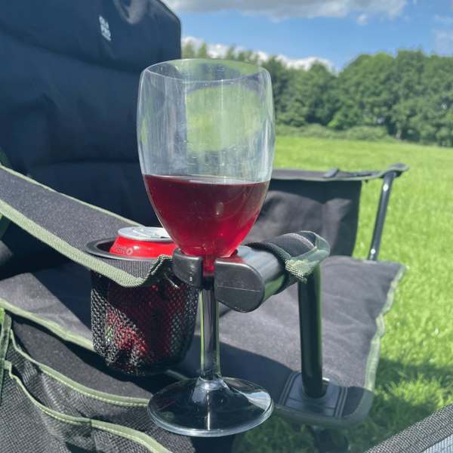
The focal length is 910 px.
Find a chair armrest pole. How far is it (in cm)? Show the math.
Location: (311, 334)
Endpoints: (309, 275), (312, 397)
Size in the image = √((312 − 309)² + (397 − 275)²) = 122 px
Real size ≈ 10.0 cm
Distance = focal length × real size / size in the image = 910 × 10.0 / 122 = 74.6 cm
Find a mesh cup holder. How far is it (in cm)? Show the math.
Location: (142, 324)
Endpoints: (91, 321), (194, 328)
Size in the image = √((194 − 91)² + (328 − 321)²) = 103 px
Real size ≈ 7.8 cm
Distance = focal length × real size / size in the image = 910 × 7.8 / 103 = 68.9 cm
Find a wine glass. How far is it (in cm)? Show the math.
Location: (207, 210)
Endpoints: (204, 59), (210, 433)
Size in the image = √((210 − 204)² + (433 − 59)²) = 374 px
Real size ≈ 23.7 cm
Distance = focal length × real size / size in the image = 910 × 23.7 / 374 = 57.7 cm
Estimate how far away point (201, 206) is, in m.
0.558
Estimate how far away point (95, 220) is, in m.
0.725
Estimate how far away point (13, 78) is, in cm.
91.3
